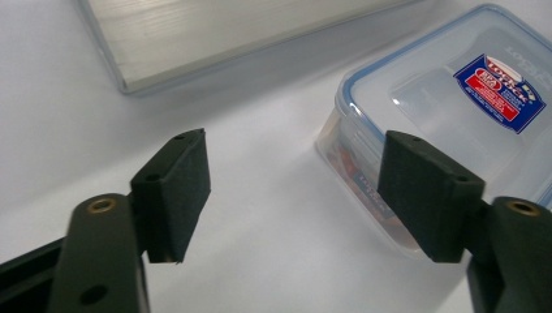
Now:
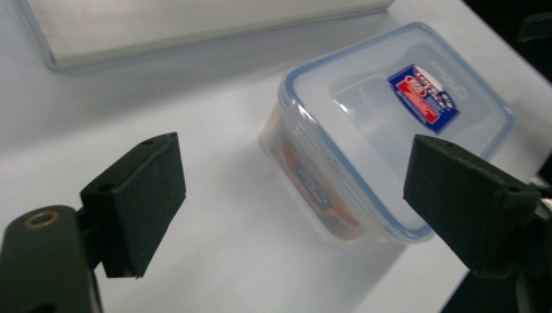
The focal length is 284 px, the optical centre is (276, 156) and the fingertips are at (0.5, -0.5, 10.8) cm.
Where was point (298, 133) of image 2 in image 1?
[357, 139]
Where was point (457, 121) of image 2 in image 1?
[541, 116]
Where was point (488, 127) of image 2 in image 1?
out of view
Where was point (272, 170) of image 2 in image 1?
[330, 177]
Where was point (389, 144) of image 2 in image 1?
[453, 142]
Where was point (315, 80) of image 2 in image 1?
[373, 81]
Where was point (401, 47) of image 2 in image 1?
[469, 35]
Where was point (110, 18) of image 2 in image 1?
[169, 40]
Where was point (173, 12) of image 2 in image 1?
[224, 25]
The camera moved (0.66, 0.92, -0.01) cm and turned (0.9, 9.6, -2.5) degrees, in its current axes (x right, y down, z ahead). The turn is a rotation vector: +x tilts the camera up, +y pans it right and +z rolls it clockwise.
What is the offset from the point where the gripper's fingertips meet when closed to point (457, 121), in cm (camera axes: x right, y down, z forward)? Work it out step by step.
In image 1: (541, 116)
Lens distortion: small
With the camera's turn undone = (541, 116) rotated by (-0.9, -9.6, 2.5) degrees = (464, 134)
Shift in y = 134 - 121 = 13 px
Pixels from centre = 134 - 156 = -22 px
Depth = (focal length * move down - pixels from centre * move ahead) / shift = (284 * 0.92 - (-22) * (-0.01)) / 13 = (261.28 - 0.22) / 13 = 261.06 / 13 = 20.1 cm
Right of the camera ≈ 13.0 cm
Down from the camera ≈ -2.5 cm
From the fingertips = (right, down, depth) - fingertips = (13.0, -2.5, 20.1) - (0.5, -0.5, 10.8) = (12.5, -2.0, 9.3) cm
Between the fingers? no
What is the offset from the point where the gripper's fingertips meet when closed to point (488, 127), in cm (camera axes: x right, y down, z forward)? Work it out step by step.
In image 1: out of view, so can't triangulate
Depth by eye ≈ 22.0 cm
Right of the camera ≈ 16.7 cm
Down from the camera ≈ -2.3 cm
From the fingertips = (right, down, depth) - fingertips = (16.7, -2.3, 22.0) - (0.5, -0.5, 10.8) = (16.2, -1.8, 11.2) cm
Between the fingers? no
